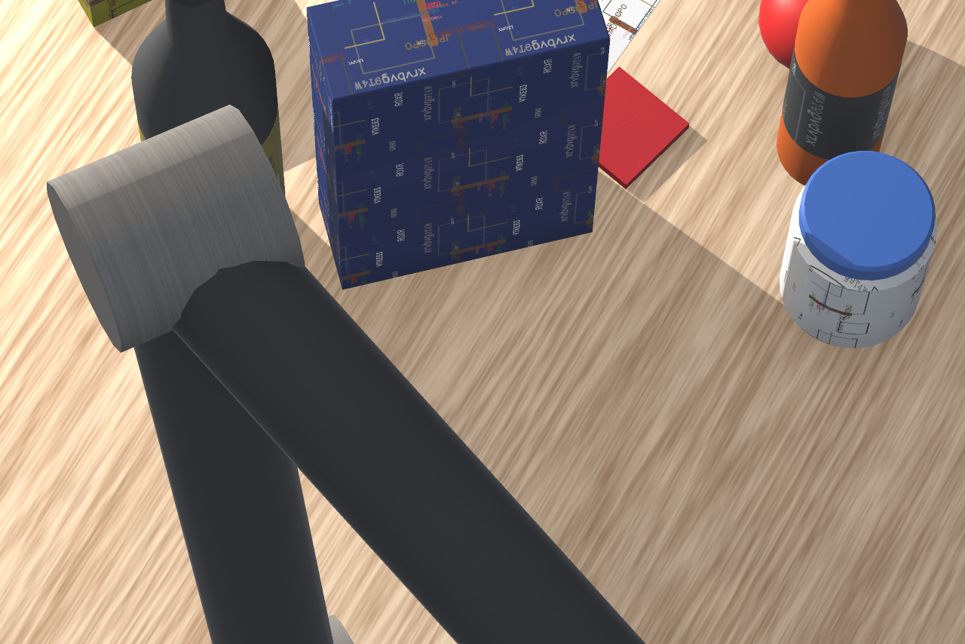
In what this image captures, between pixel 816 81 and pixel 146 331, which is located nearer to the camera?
pixel 146 331

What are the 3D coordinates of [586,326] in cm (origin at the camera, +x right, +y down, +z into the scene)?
(5.9, 0.2, 204.1)

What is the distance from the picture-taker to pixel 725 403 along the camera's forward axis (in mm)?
2023

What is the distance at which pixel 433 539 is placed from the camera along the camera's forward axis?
1.383 m

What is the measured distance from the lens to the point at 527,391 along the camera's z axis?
202.4 cm

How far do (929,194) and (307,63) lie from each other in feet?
1.266

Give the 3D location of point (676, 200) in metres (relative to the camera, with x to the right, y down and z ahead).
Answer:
(0.112, -0.070, 2.076)

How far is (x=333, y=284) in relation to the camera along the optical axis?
2.050 meters

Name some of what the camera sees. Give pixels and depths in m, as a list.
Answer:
- box (454, 128): 1.904 m
- jar (858, 249): 1.950 m

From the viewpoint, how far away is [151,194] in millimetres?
1367

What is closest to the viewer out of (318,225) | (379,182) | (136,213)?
(136,213)

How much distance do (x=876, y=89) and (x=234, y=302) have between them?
2.248 feet

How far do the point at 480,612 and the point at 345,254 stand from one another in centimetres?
64.4

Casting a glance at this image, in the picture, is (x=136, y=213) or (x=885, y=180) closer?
(x=136, y=213)

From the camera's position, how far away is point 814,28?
76.72 inches

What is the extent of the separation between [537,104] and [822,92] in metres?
0.175

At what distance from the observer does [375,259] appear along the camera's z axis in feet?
6.640

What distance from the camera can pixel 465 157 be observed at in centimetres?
193.9
